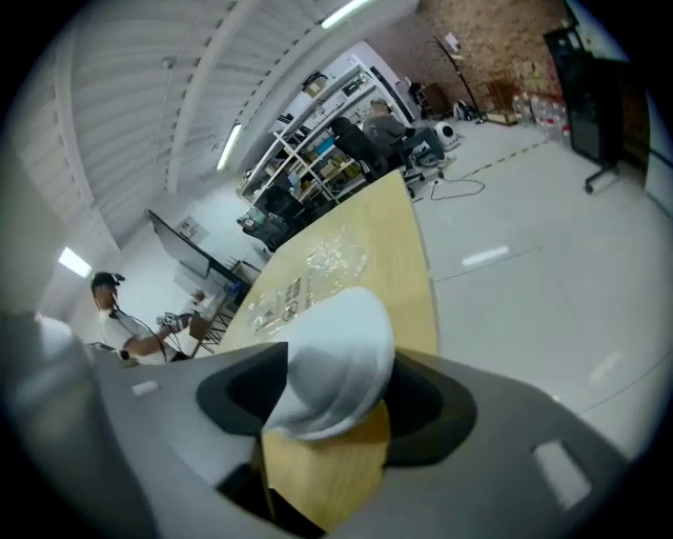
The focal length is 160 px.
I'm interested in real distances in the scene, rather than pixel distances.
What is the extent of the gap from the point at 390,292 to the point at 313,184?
10.230 ft

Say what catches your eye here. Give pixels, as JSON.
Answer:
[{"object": "slipper", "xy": [331, 363]}]

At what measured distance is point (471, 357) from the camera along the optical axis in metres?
0.513

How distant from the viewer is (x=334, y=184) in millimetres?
3327

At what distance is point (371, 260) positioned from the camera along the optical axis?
21.2 centimetres

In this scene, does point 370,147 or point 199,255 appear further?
point 370,147

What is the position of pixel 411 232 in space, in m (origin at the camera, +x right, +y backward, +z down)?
(0.099, -0.192, -0.045)

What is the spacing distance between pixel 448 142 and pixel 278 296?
276.7 centimetres

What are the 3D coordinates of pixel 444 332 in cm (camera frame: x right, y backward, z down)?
(54.4, -66.8, 32.5)

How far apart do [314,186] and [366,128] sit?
175.8 cm

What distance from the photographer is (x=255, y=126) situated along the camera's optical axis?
2596 millimetres

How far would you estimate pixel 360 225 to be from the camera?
0.992ft

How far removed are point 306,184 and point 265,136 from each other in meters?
2.144

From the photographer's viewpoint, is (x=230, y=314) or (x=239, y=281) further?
(x=230, y=314)

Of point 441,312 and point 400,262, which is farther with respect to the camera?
point 441,312

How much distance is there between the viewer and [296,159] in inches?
111.17

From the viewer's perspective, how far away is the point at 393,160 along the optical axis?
1442 mm

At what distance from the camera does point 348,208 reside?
0.412 meters
